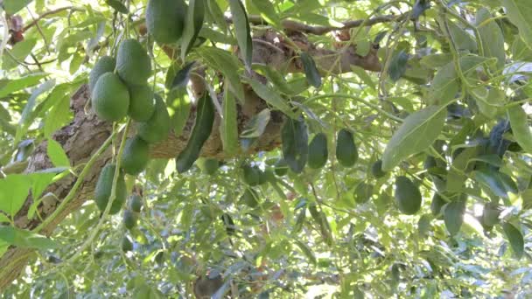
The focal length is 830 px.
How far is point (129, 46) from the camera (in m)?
1.41
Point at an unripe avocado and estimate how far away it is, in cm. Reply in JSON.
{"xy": [107, 190], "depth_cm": 152.1}
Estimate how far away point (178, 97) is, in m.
1.68
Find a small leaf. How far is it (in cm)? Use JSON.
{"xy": [414, 135], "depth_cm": 145.6}
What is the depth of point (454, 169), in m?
1.75
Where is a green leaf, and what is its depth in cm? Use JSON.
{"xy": [197, 134], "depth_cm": 164.4}
